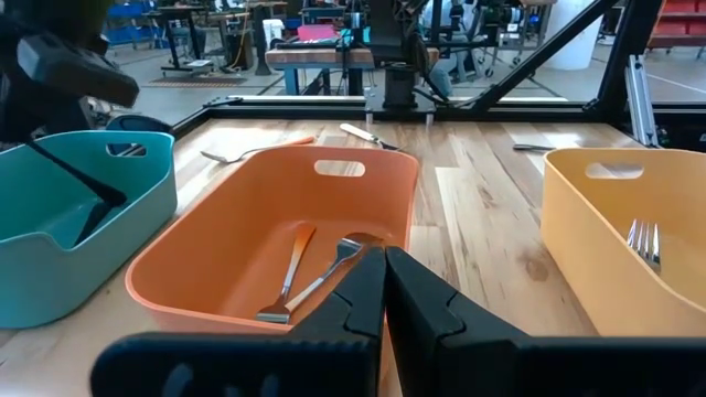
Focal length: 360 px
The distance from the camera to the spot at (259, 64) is 547.9 cm.
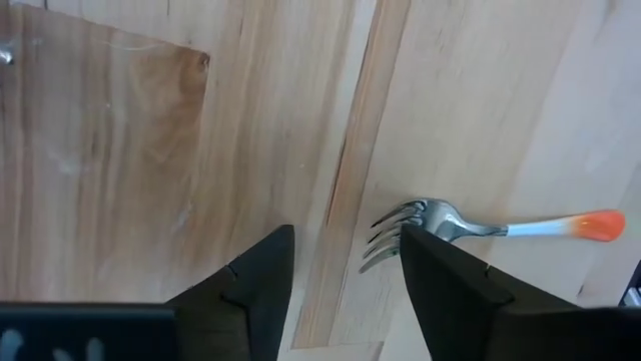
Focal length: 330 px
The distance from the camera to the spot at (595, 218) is 15.5 cm.
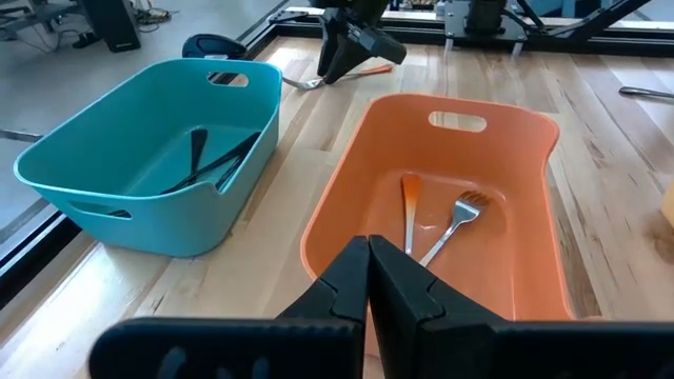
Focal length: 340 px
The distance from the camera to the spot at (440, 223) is 28.4 cm.
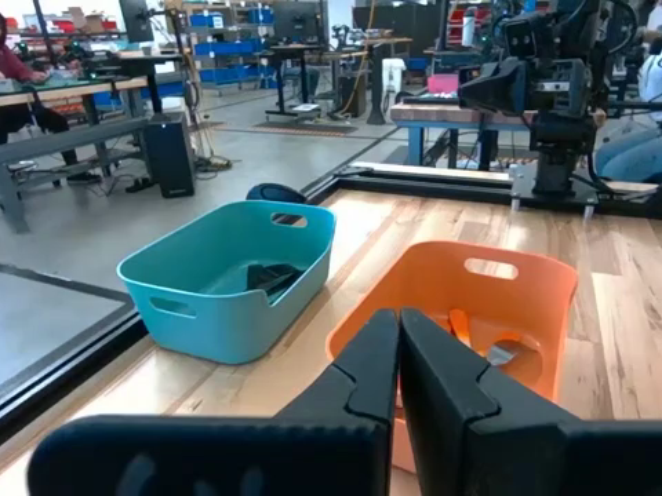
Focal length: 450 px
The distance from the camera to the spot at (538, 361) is 36.6 cm.
